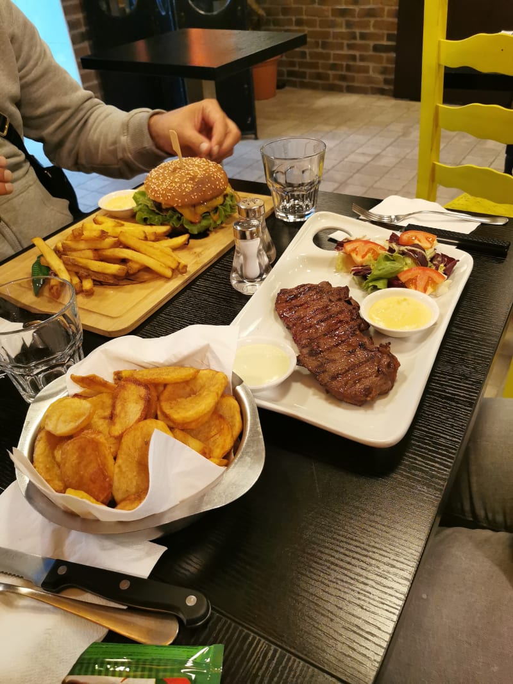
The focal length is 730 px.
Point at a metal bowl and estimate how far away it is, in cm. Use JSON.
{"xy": [172, 517], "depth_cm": 48.9}
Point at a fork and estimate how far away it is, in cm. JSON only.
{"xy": [446, 214], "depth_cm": 90.2}
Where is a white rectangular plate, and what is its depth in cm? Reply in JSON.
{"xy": [407, 350], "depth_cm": 67.5}
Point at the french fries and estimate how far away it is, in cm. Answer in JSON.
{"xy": [127, 425], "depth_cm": 52.5}
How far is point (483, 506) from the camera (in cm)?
69.7
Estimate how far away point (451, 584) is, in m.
0.625
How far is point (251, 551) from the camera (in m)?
0.522
